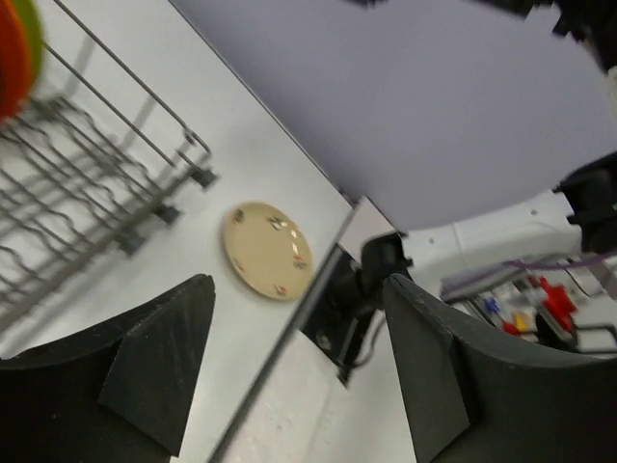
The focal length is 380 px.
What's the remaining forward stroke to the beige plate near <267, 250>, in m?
Roughly 0.243 m.

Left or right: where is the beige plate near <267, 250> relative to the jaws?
Left, that's it.

